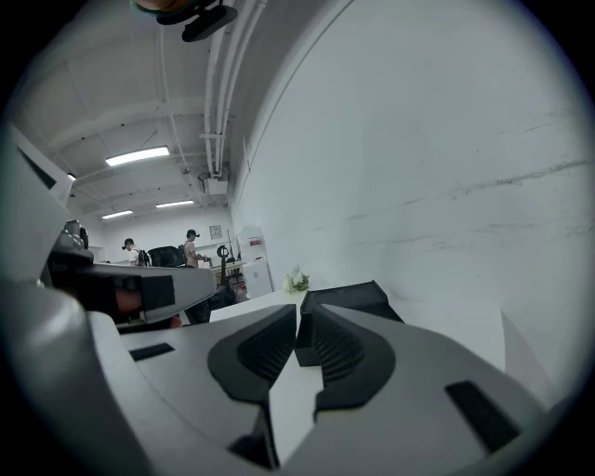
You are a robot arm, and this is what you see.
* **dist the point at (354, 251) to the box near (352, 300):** 22.5 centimetres
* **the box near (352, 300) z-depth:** 36.6 centimetres
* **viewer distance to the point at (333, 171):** 56.8 centimetres
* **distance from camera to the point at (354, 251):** 54.2 centimetres
